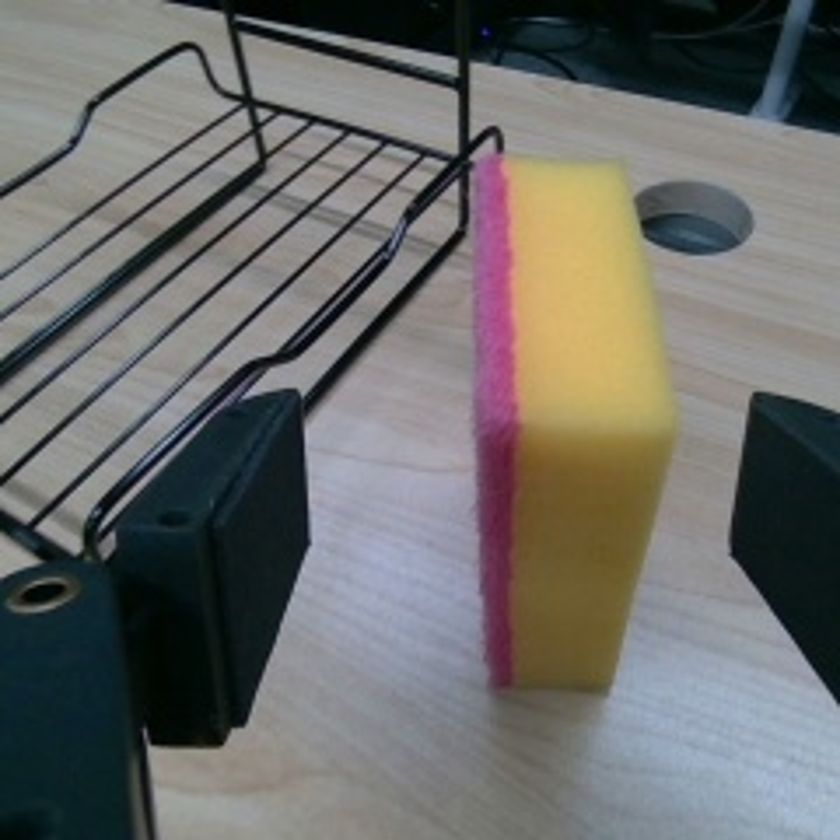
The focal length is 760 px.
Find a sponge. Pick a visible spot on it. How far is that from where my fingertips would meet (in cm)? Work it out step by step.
Where the fingertips would meet: at (520, 464), depth ≈ 11.2 cm
Sponge: at (572, 393), depth ≈ 11.3 cm
Forward = object depth − fingertip depth = 11.3 − 11.2 = 0.1 cm
Right of the fingertips ≈ 0.8 cm
Down from the fingertips ≈ -1.0 cm
Distance = √(forward² + right² + down²) = √(0.1² + 0.8² + (-1.0)²) = 1.3 cm
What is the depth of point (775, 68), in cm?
142.9
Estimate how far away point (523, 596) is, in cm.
15.1
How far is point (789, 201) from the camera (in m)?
0.318
